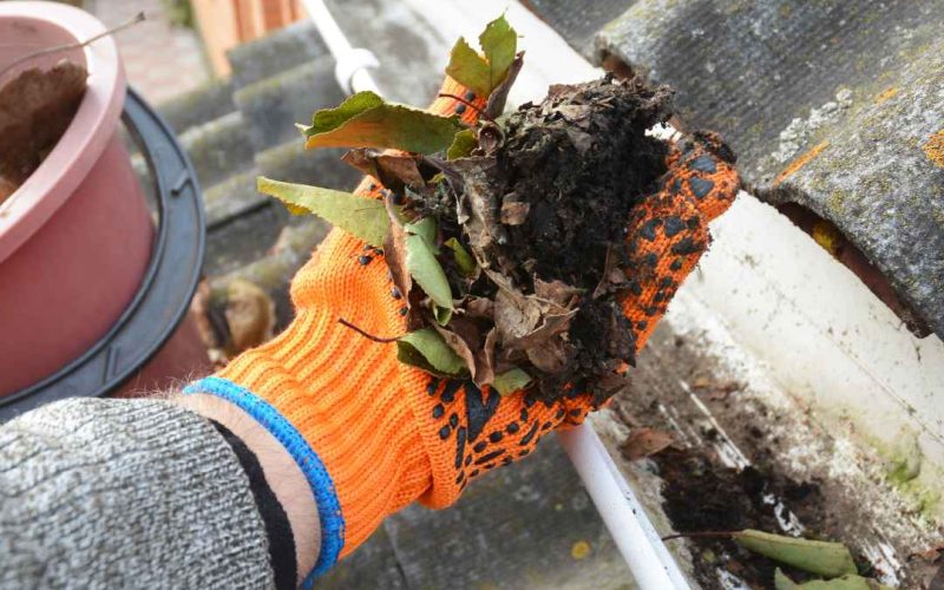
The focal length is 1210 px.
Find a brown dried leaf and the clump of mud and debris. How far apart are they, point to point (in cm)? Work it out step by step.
Brown dried leaf: at (479, 204), depth ≈ 41.7 cm
Clump of mud and debris: at (504, 220), depth ≈ 41.3 cm
Offset across the image ≈ 1.0 cm
Depth offset = 41.7 - 41.3 = 0.4 cm
Straight-line distance = sqrt(offset across the image^2 + depth offset^2) = sqrt(1.0^2 + 0.4^2) = 1.1 cm
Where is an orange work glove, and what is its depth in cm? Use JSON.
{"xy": [410, 410], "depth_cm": 44.2}
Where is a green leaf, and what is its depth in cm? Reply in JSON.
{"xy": [380, 126], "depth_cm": 44.3}
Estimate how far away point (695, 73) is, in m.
0.468
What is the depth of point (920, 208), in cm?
39.0
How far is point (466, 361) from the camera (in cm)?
42.2
